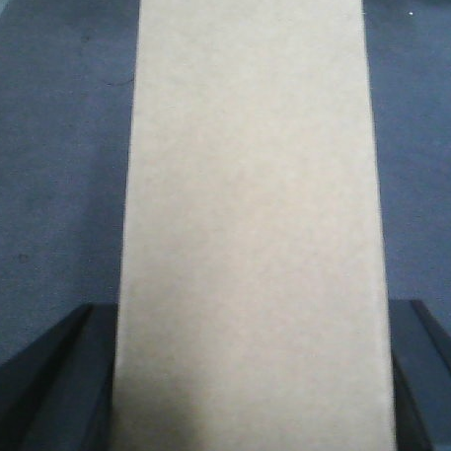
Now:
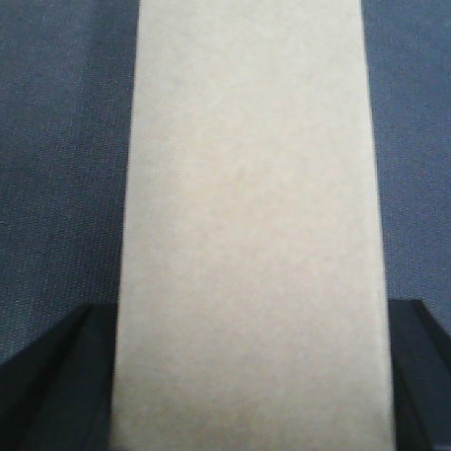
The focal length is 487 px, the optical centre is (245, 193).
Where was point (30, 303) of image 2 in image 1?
hidden
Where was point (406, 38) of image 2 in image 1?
[415, 157]
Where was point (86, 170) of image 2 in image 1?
hidden
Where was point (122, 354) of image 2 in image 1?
moved
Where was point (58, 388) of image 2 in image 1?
on the gripper
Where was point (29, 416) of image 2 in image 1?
on the gripper
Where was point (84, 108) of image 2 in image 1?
hidden
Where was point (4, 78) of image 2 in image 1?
hidden
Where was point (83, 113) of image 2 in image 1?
hidden
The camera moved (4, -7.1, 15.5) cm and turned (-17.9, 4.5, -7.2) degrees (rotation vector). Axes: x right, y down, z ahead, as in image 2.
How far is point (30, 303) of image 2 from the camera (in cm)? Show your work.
Match in image 1: hidden, so can't triangulate
Depth ≈ 25.8 cm
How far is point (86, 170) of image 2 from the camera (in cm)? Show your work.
Match in image 1: hidden, so can't triangulate
Depth ≈ 28.8 cm
